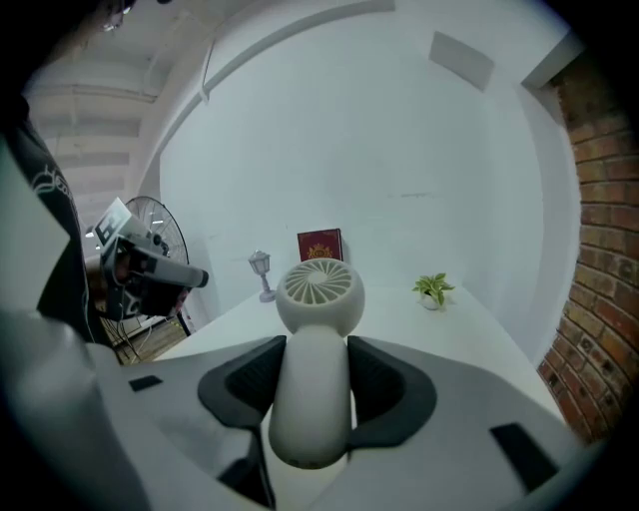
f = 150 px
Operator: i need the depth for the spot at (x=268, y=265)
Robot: ~527 mm
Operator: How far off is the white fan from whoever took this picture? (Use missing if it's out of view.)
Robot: ~91 mm
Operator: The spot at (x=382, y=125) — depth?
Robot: ~380 mm
